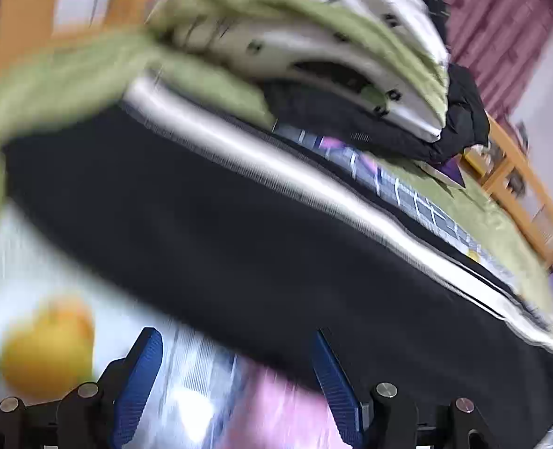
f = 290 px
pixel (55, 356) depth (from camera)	4.0 inches
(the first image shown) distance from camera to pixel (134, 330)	5.3 inches
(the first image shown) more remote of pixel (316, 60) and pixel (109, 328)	pixel (316, 60)
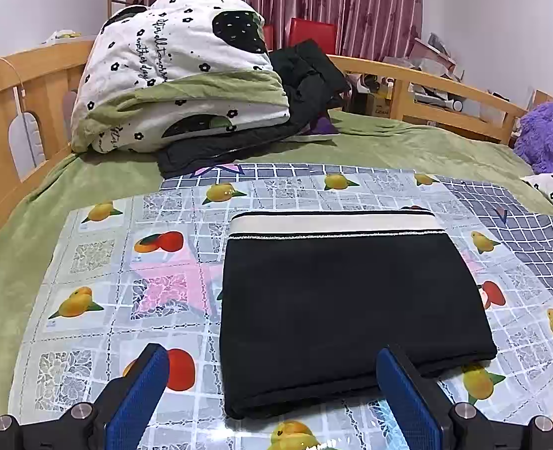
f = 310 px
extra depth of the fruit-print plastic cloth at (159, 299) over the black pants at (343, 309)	2.0 inches
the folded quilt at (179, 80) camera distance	26.5 inches
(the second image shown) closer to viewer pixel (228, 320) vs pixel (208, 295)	pixel (228, 320)
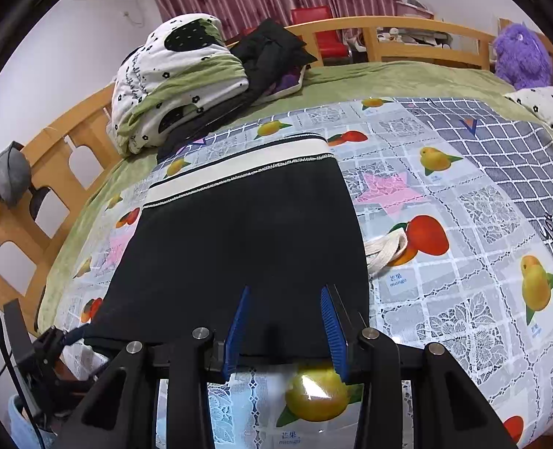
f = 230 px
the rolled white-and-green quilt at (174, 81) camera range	21.4 inches
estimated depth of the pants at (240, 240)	8.6 inches
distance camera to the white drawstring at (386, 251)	7.6 inches
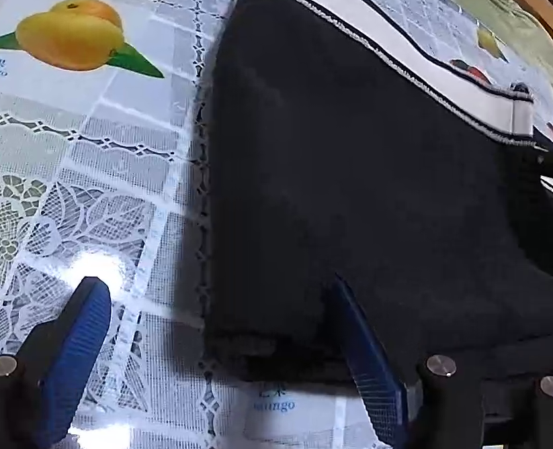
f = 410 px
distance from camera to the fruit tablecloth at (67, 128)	5.6 inches
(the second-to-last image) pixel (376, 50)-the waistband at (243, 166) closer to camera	the waistband at (243, 166)
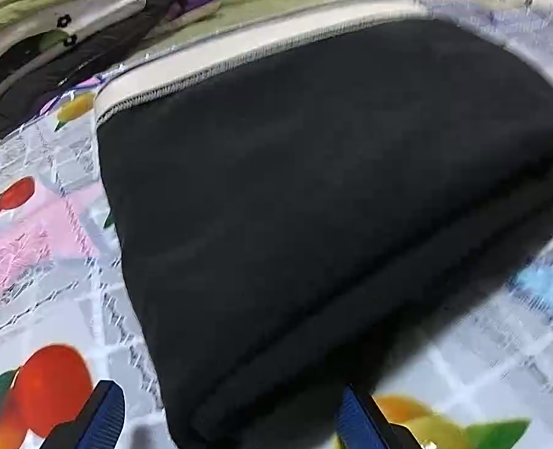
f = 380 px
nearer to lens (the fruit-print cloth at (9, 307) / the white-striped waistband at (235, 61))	the fruit-print cloth
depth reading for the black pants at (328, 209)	5.2 inches
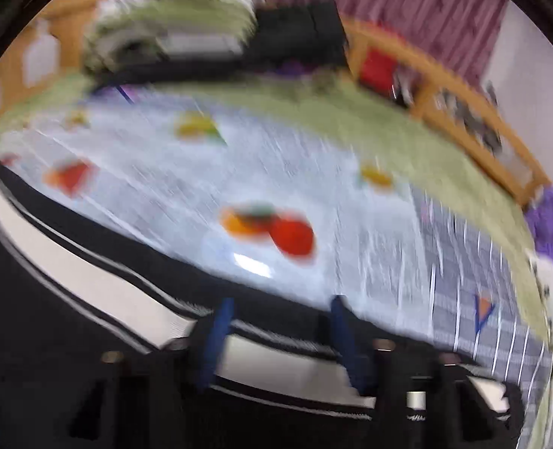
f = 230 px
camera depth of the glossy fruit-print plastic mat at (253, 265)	6.9 inches
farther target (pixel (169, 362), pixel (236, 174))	pixel (236, 174)
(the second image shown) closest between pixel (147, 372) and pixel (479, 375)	pixel (147, 372)
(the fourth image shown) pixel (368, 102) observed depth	8.4 inches
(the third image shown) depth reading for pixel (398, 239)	7.8 inches
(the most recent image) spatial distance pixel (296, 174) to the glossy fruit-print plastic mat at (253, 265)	4.9 inches
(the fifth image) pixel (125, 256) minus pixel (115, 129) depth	-3.4 inches
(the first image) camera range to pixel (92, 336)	4.8 inches
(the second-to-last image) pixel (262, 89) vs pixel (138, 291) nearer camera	pixel (138, 291)
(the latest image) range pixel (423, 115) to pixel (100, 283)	36.7 inches
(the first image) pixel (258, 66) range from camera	18.1 inches
